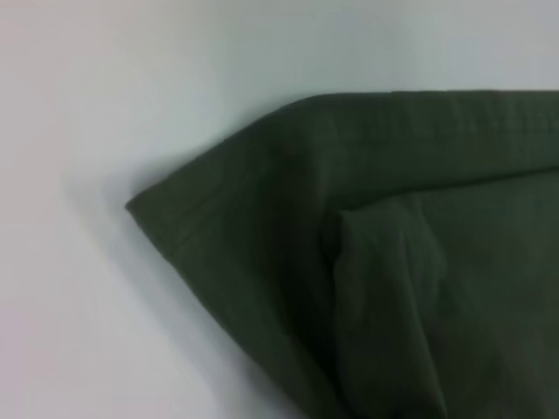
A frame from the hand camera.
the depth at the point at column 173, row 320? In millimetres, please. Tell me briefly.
In this image, the depth of the point at column 173, row 320 is roughly 176mm.

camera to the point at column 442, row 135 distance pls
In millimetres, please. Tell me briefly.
The camera is separated from the point at column 442, row 135 by 245mm.

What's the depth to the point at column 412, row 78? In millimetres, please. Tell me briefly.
Seen from the camera, the point at column 412, row 78 lies at a depth of 249mm.

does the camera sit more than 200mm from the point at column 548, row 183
Yes

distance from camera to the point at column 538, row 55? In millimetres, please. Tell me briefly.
The range from the camera to the point at column 538, row 55 is 297mm.

